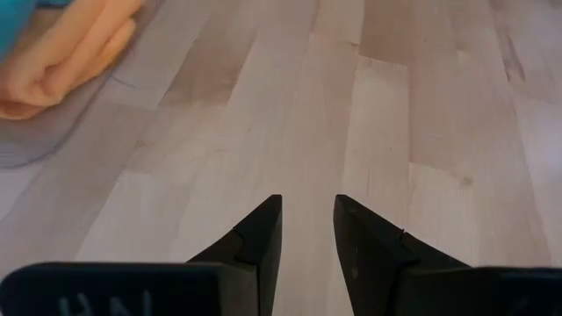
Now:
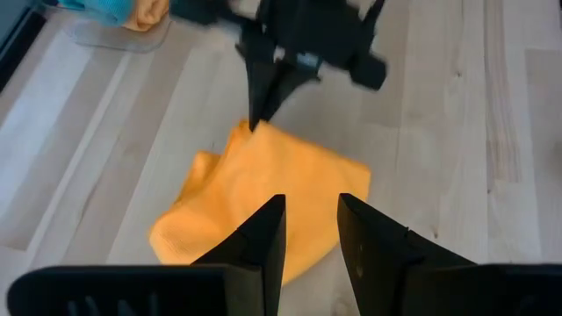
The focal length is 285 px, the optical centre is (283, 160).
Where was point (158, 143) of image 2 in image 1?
out of view
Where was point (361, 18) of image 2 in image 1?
moved
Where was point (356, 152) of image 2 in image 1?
out of view
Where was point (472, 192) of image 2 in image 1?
out of view
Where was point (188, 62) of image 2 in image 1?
[109, 206]
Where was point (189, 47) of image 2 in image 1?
[117, 168]
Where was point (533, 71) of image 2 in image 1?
out of view
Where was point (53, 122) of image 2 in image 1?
out of view
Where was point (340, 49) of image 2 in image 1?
moved
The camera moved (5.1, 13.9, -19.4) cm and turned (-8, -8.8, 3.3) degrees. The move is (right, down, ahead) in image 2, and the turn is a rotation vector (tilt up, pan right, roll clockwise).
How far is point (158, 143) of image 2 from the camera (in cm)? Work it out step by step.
Match in image 1: out of view, so can't triangulate
Depth by eye ≈ 34.0 cm
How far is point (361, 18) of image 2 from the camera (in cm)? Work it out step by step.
Match in image 1: it moved, so can't triangulate
Depth by eye ≈ 19.1 cm
